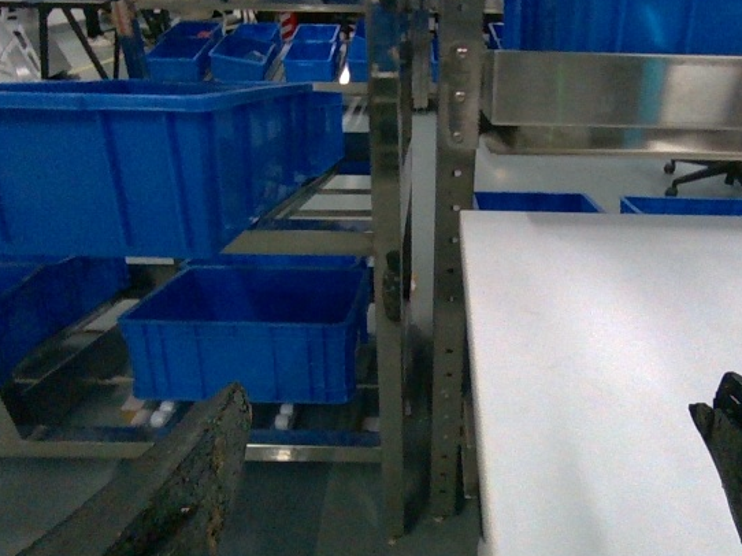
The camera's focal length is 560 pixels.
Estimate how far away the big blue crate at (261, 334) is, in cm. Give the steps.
True span ≈ 42.4 cm
Edges: (123, 332), (357, 337)
Apparent span = sqrt((357 - 123)^2 + (337 - 332)^2) = 234 px
Depth = focal length * true span / apparent span = 560 * 42.4 / 234 = 101.5 cm
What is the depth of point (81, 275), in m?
1.376
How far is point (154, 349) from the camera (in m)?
1.016
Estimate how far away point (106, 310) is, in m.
1.464
